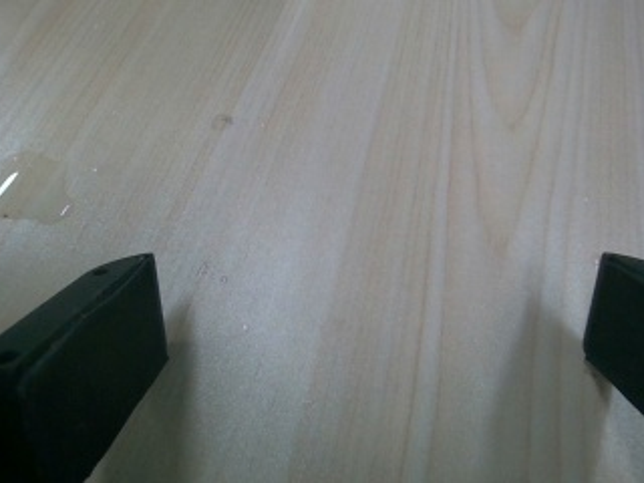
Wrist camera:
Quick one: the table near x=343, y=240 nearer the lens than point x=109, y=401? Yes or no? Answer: No.
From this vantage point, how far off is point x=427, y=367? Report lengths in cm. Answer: 9.3
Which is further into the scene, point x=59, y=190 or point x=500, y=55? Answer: point x=500, y=55
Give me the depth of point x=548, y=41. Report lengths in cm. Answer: 14.0
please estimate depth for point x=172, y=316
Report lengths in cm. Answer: 9.9
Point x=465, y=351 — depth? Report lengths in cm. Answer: 9.5
